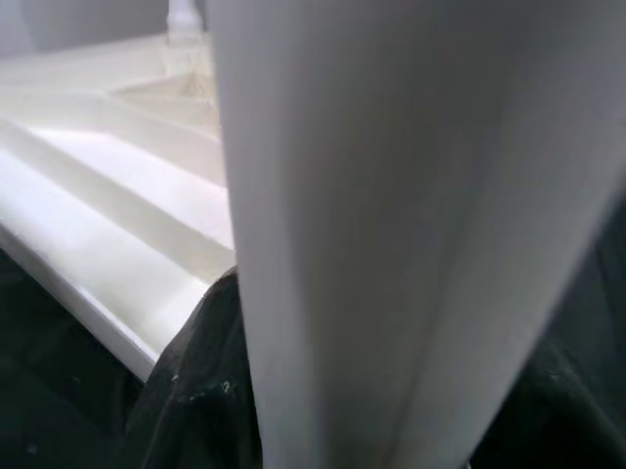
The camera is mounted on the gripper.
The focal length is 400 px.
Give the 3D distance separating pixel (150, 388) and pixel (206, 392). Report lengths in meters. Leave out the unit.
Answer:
0.010
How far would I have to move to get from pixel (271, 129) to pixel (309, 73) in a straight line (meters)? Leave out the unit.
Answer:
0.018
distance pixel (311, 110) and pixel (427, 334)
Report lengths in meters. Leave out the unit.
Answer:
0.041
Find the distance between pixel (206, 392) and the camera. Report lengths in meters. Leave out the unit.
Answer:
0.057
